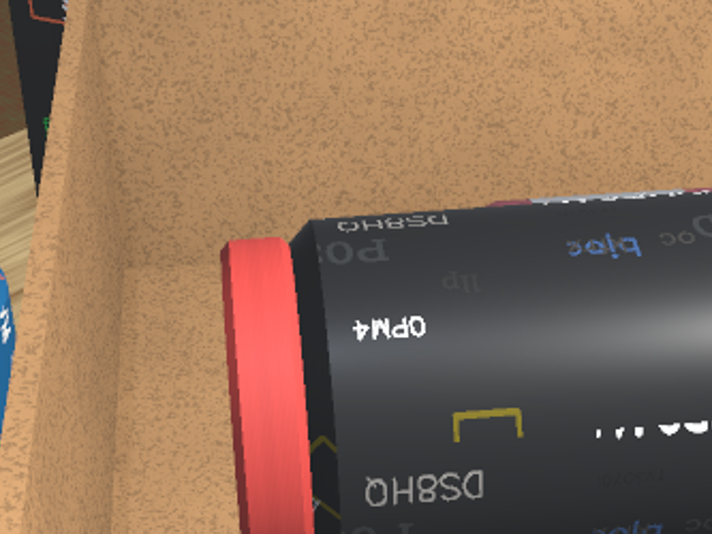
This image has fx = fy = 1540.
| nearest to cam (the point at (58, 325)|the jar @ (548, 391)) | The jar @ (548, 391). |
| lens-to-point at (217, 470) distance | 47.9 centimetres. |
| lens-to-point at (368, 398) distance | 29.9 centimetres. |
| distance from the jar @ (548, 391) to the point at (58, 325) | 12.4 centimetres. |
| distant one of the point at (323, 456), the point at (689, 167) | The point at (689, 167). |
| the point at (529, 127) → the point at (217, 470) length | 18.2 centimetres. |
